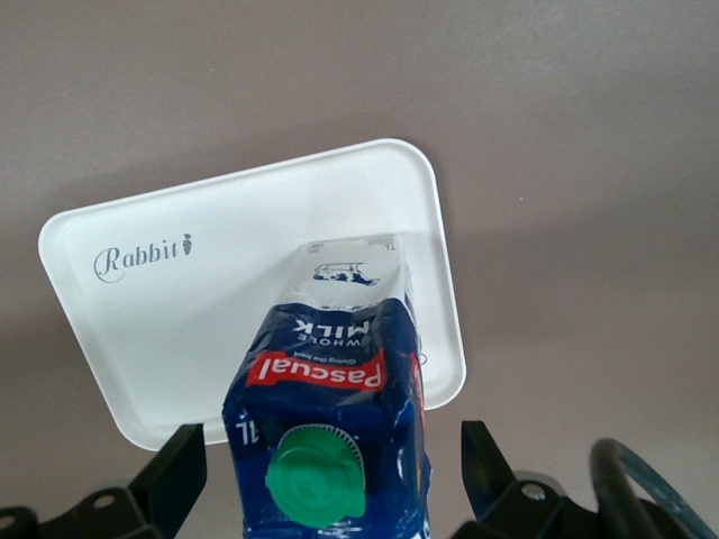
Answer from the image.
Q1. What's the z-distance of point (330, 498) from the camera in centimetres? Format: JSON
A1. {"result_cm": 13.8}

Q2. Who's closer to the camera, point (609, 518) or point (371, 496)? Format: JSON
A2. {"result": "point (609, 518)"}

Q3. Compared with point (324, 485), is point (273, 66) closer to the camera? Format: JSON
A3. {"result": false}

